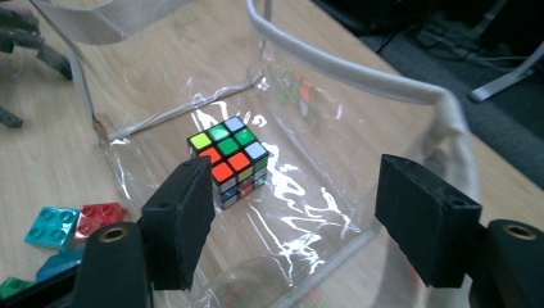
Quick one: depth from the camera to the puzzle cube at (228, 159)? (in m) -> 0.243 meters.
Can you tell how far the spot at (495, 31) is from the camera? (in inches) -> 62.0 inches.
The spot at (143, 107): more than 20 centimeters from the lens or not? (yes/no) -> Yes.
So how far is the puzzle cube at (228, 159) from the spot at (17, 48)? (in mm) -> 353 millimeters.
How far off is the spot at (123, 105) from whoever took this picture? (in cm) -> 33.5 centimeters.
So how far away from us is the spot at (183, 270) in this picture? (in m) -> 0.068 meters.
